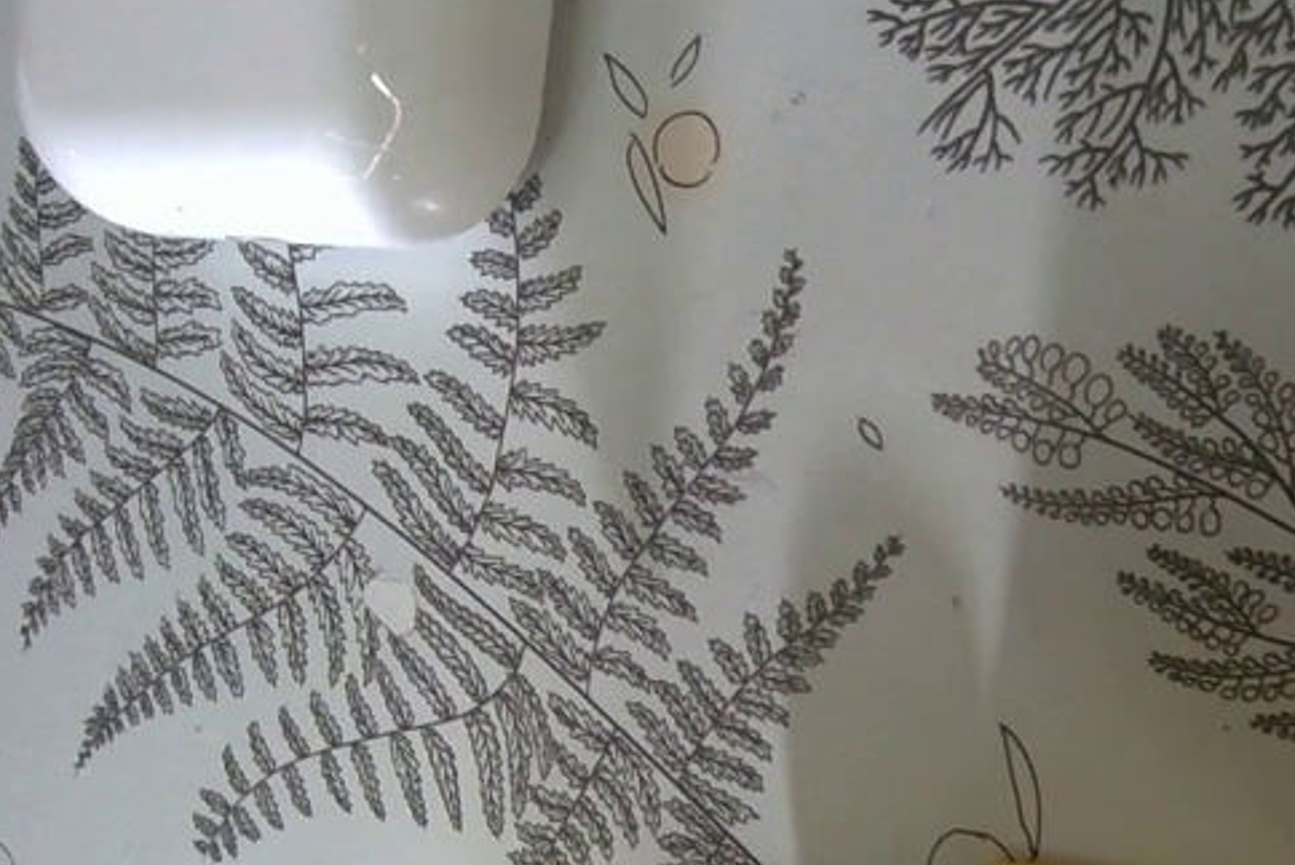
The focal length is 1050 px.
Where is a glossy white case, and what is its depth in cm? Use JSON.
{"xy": [287, 54], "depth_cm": 9.2}
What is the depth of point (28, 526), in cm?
13.5
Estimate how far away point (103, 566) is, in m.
0.131
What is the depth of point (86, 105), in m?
0.100
